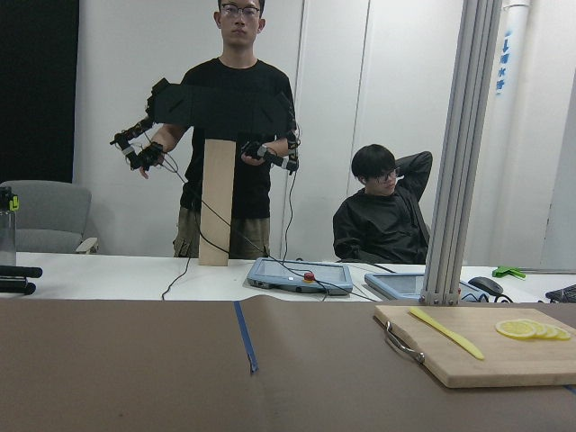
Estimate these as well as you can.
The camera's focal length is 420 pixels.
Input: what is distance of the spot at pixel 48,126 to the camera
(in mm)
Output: About 2212 mm
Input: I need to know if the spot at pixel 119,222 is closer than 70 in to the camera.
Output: No
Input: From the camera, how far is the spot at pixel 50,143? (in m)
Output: About 2.229 m
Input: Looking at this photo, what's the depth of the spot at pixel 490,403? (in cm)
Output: About 51.3 cm
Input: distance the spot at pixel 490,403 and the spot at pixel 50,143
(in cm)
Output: About 237.4 cm
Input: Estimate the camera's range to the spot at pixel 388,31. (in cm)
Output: About 274.9 cm
